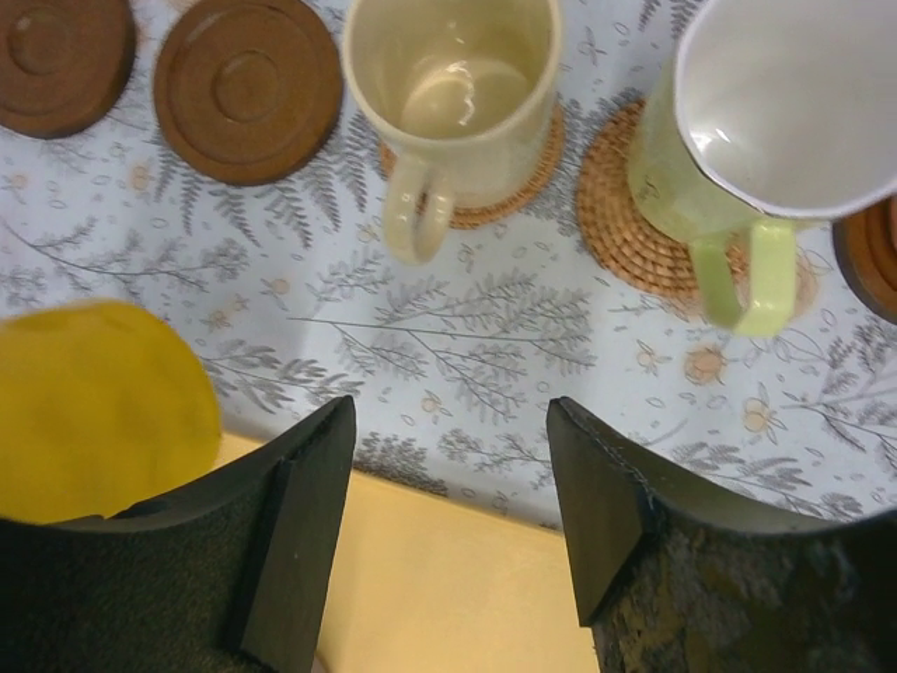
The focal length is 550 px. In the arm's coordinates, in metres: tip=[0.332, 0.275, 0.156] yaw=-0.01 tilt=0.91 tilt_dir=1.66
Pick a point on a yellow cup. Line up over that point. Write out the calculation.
Yellow cup: at (110, 421)
Spot straight below the gripper: (486, 385)
Gap right in the picture ≈ -0.101 m
Gap up in the picture ≈ -0.004 m
Picture right, in the arm's axes = (cos(yaw), sin(yaw)) = (cos(-0.01), sin(-0.01)) = (1.000, -0.010)
Picture up, in the arm's axes = (-sin(yaw), cos(yaw)) = (0.010, 1.000)
Move = gap right × picture right + gap up × picture up = -0.101 × (1.000, -0.010) + (-0.004) × (0.010, 1.000) = (-0.101, -0.003) m
New position = tip + move = (0.332, 0.275) + (-0.101, -0.003) = (0.231, 0.272) m
Length of the move = √((-0.101)² + (-0.003)²) = 0.101 m
Lined up before the move (within 0.02 m)? 0.101 ≥ 0.02, so no
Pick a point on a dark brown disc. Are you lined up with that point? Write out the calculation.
Dark brown disc: at (247, 87)
Spot straight below the gripper: (486, 385)
Gap right in the picture ≈ -0.133 m
Gap up in the picture ≈ 0.166 m
Picture right, in the arm's axes = (cos(yaw), sin(yaw)) = (cos(-0.01), sin(-0.01)) = (1.000, -0.010)
Picture up, in the arm's axes = (-sin(yaw), cos(yaw)) = (0.010, 1.000)
Move = gap right × picture right + gap up × picture up = -0.133 × (1.000, -0.010) + 0.166 × (0.010, 1.000) = (-0.131, 0.167) m
New position = tip + move = (0.332, 0.275) + (-0.131, 0.167) = (0.201, 0.442) m
Length of the move = √((-0.131)² + 0.167²) = 0.212 m
Lined up (within 0.02 m)? 0.212 ≥ 0.02, so no
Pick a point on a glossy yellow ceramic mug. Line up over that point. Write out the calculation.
Glossy yellow ceramic mug: at (450, 77)
Spot straight below the gripper: (486, 385)
Gap right in the picture ≈ -0.018 m
Gap up in the picture ≈ 0.160 m
Picture right, in the arm's axes = (cos(yaw), sin(yaw)) = (cos(-0.01), sin(-0.01)) = (1.000, -0.010)
Picture up, in the arm's axes = (-sin(yaw), cos(yaw)) = (0.010, 1.000)
Move = gap right × picture right + gap up × picture up = -0.018 × (1.000, -0.010) + 0.160 × (0.010, 1.000) = (-0.016, 0.160) m
New position = tip + move = (0.332, 0.275) + (-0.016, 0.160) = (0.316, 0.435) m
Length of the move = √((-0.016)² + 0.160²) = 0.161 m
Lined up before the move (within 0.02 m)? 0.161 ≥ 0.02, so no
